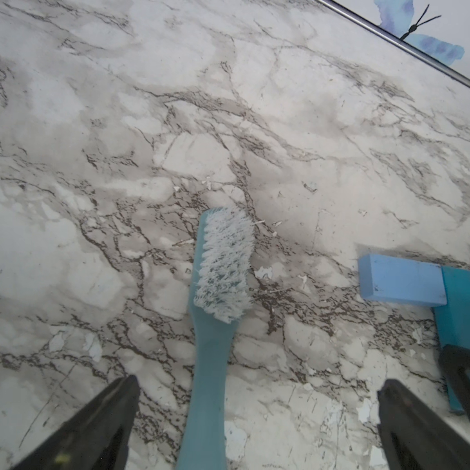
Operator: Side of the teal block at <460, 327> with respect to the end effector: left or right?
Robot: right
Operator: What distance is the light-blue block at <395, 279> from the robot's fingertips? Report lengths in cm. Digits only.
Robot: 13.8
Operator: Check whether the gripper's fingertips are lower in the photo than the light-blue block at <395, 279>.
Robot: yes
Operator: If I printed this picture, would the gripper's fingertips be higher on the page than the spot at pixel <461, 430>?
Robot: yes
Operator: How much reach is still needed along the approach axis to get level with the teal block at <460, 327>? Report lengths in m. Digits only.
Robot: 0.075
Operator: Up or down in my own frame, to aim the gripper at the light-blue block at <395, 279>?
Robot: down
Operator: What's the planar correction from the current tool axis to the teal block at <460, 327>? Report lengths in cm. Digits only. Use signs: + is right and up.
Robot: 14.3, -4.6
